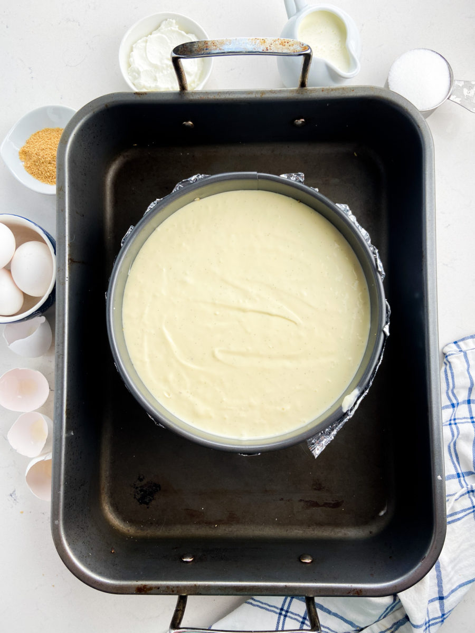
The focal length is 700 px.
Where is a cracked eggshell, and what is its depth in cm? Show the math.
Position in the image: (40, 477)
Edges: (40, 455), (40, 498)
Size in the image = 498 - 455 = 43 px
Actual size ≈ 4.1 cm
Depth = focal length × actual size / size in the image = 700 × 4.1 / 43 = 66.7 cm
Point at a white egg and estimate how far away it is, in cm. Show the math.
Position in the image: (32, 268)
Edges: (31, 241), (34, 296)
Size in the image = √((34 - 31)² + (296 - 241)²) = 55 px
Actual size ≈ 5.0 cm
Depth = focal length × actual size / size in the image = 700 × 5.0 / 55 = 63.6 cm
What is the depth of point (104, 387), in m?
0.656
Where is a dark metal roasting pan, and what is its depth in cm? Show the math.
Position in the image: (227, 493)
Edges: (249, 90), (249, 592)
Size in the image = 592 - 90 = 502 px
Actual size ≈ 45.4 cm
Depth = focal length × actual size / size in the image = 700 × 45.4 / 502 = 63.3 cm
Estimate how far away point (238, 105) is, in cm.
60.3
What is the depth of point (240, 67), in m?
0.700
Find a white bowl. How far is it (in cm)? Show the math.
Position in the image: (149, 29)
Edges: (120, 44), (209, 38)
Size in the image = √((209 - 120)² + (44 - 38)²) = 89 px
Actual size ≈ 8.6 cm
Depth = focal length × actual size / size in the image = 700 × 8.6 / 89 = 67.6 cm
